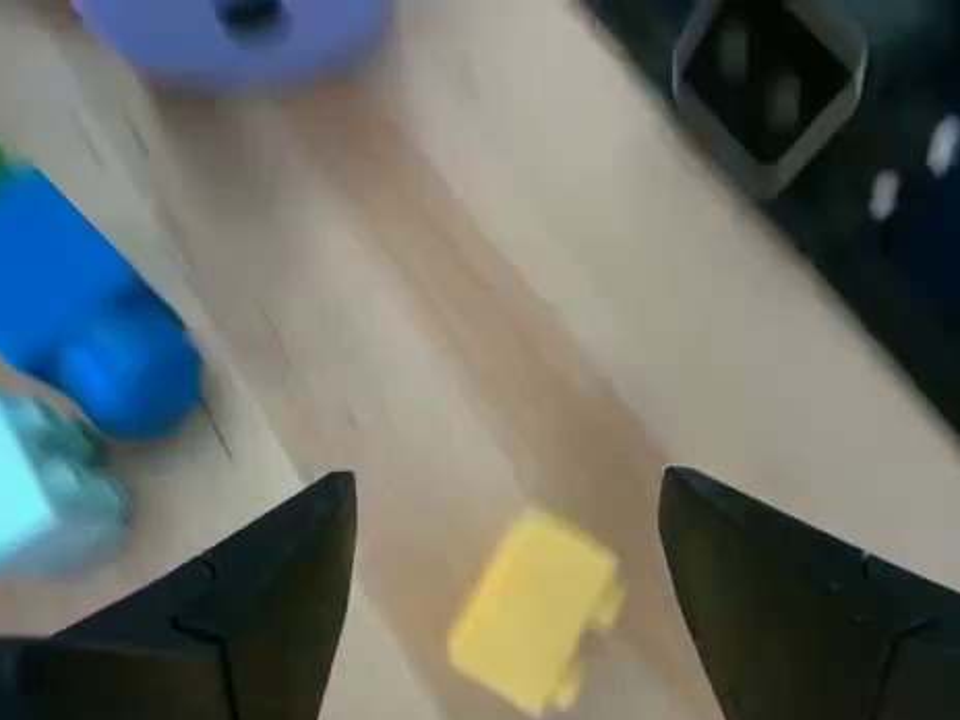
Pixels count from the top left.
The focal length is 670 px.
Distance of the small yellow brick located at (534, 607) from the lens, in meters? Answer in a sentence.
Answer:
The distance from the camera to the small yellow brick located at (534, 607) is 0.120 m.
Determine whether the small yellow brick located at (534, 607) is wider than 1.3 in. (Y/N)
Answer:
N
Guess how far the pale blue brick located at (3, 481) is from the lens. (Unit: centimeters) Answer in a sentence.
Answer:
From where the picture was taken, the pale blue brick located at (3, 481) is about 12.5 cm away.
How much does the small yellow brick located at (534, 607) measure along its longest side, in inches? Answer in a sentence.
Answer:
Measured end to end, the small yellow brick located at (534, 607) is approximately 1.3 in.
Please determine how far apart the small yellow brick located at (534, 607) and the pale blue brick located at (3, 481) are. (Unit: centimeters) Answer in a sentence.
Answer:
The actual distance between the small yellow brick located at (534, 607) and the pale blue brick located at (3, 481) is close to 10.2 cm.
